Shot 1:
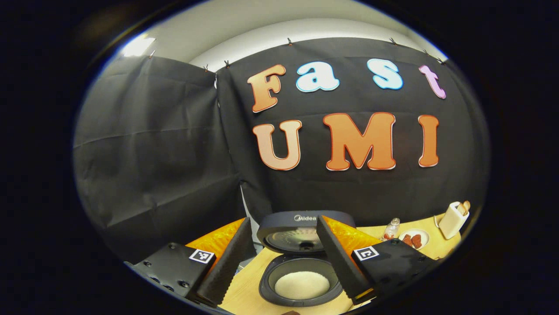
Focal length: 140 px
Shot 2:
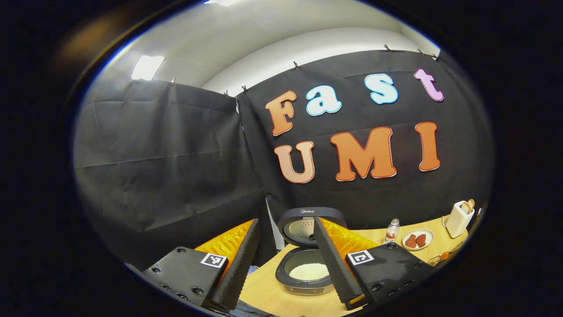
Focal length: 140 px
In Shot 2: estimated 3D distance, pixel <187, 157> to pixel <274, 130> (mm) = 672
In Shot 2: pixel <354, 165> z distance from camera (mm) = 706
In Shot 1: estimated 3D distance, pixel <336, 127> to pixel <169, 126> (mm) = 863
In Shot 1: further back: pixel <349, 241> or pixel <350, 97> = pixel <350, 97>
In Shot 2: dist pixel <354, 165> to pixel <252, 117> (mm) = 980
